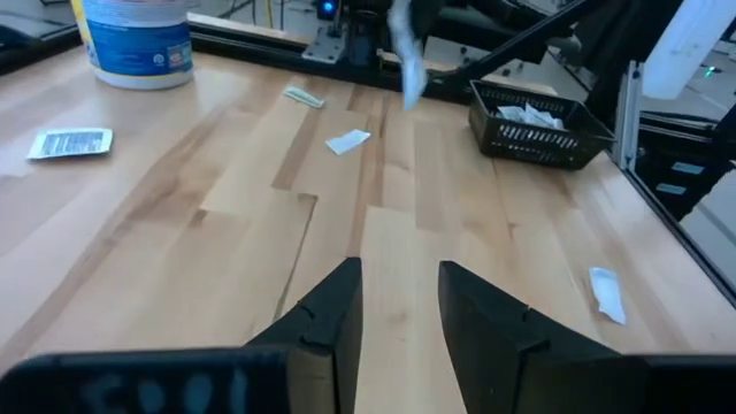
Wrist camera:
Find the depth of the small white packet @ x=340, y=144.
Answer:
About 40.4 centimetres.
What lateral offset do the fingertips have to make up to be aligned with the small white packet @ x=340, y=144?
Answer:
From here, 4.4 centimetres left.
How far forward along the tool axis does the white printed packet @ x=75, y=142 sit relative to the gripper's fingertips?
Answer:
About 22.6 centimetres along the axis.
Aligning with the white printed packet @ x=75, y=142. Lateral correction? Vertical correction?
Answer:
Move 27.0 centimetres left and 0.2 centimetres up to align with the white printed packet @ x=75, y=142.
